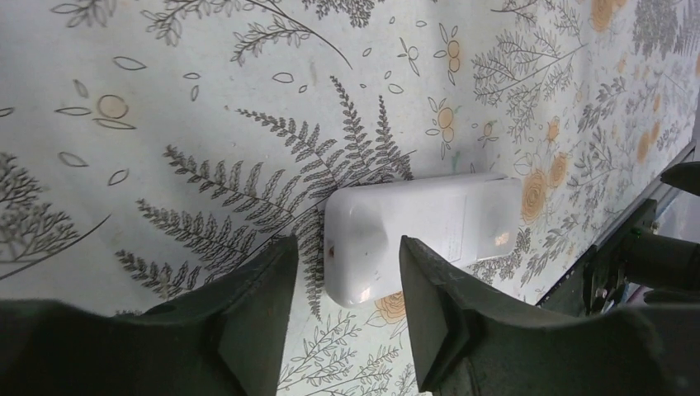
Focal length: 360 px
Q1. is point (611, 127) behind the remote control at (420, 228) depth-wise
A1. yes

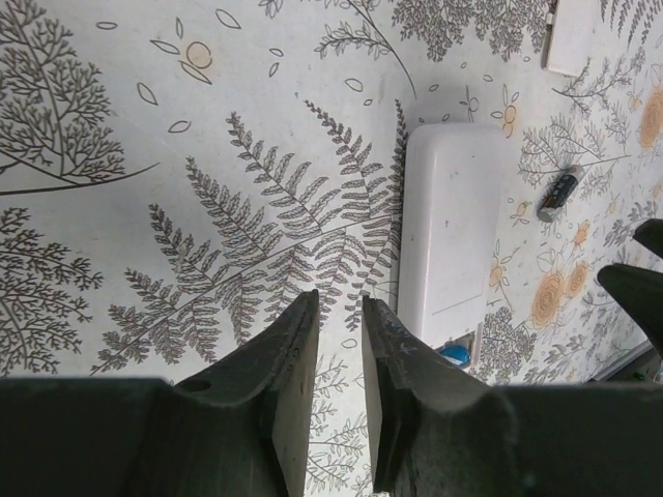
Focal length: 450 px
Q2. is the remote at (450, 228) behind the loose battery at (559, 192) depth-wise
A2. no

